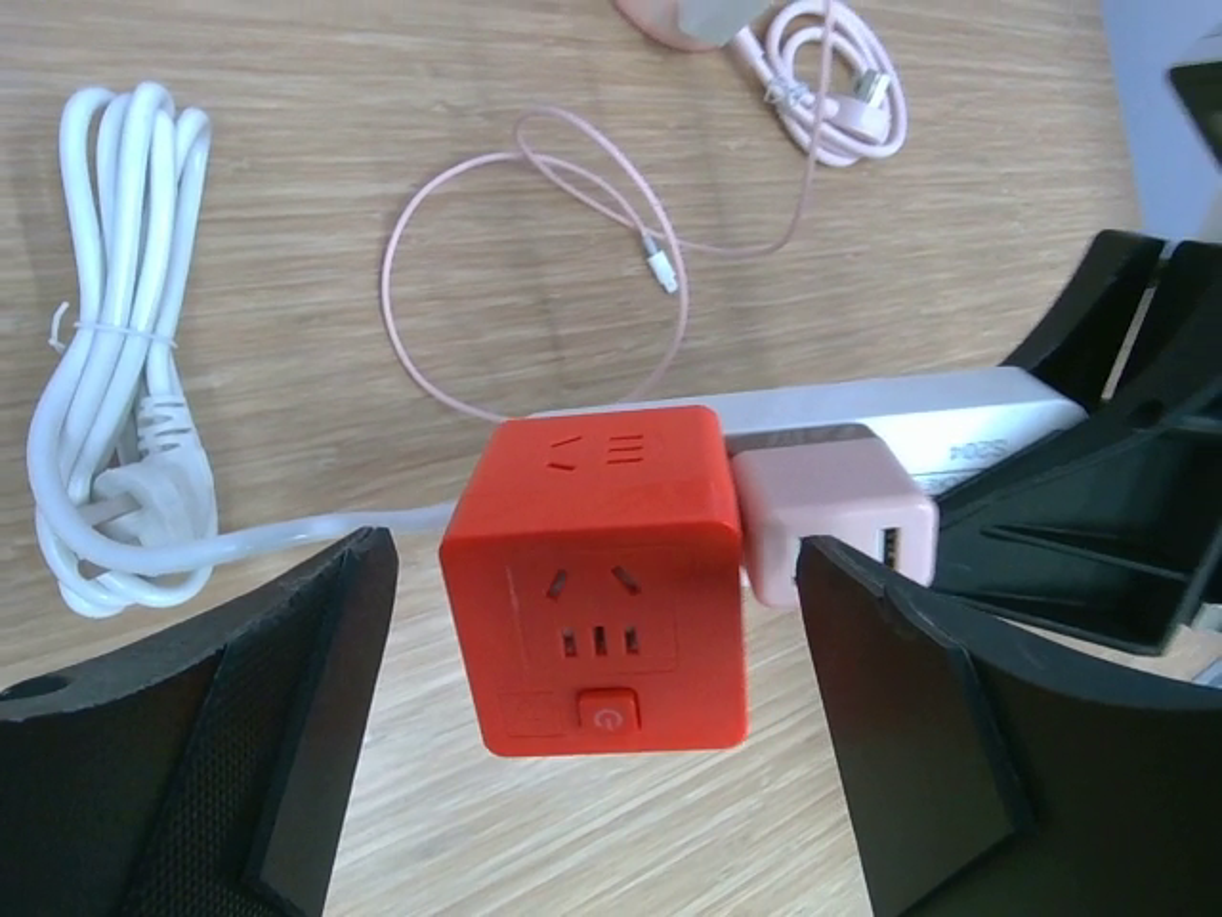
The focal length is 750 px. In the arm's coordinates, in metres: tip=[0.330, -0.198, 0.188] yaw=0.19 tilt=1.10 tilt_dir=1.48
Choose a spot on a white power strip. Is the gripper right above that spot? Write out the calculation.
White power strip: pixel (948, 425)
Where the gripper would land: (596, 554)
Error right in the picture ≈ 0.098 m
Error up in the picture ≈ 0.034 m
Picture right, in the arm's axes = (cos(yaw), sin(yaw)) = (cos(0.19), sin(0.19)) = (0.982, 0.189)
Picture up, in the arm's axes = (-sin(yaw), cos(yaw)) = (-0.189, 0.982)
Move = error right · picture right + error up · picture up = 0.098 · (0.982, 0.189) + 0.034 · (-0.189, 0.982) = (0.090, 0.052) m
New position = tip + move = (0.330, -0.198) + (0.090, 0.052) = (0.420, -0.146) m
Length of the move = √(0.090² + 0.052²) = 0.104 m
Lined up (within 0.02 m)? 0.104 ≥ 0.02, so no
